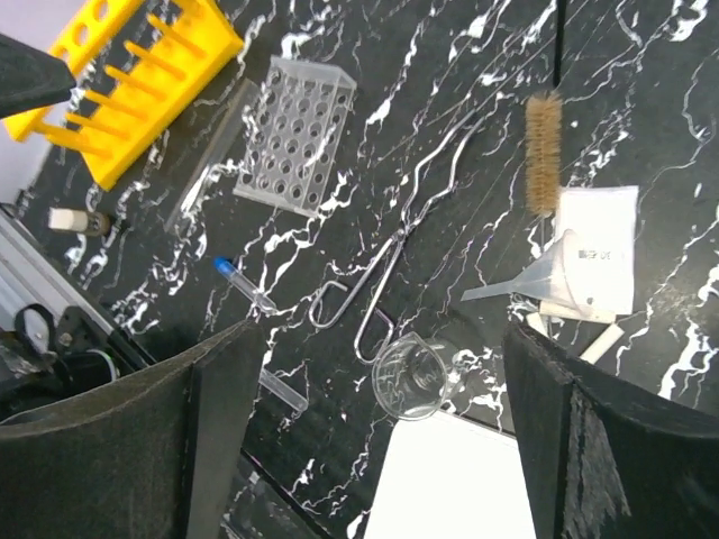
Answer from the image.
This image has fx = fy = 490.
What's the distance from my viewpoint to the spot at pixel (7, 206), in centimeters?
~68.8 cm
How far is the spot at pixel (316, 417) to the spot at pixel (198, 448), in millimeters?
~366 mm
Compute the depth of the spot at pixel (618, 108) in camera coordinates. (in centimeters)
~35.6 cm
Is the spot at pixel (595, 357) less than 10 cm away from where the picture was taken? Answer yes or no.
no
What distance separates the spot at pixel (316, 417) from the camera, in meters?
~0.455 m
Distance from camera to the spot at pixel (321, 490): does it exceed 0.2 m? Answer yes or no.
yes
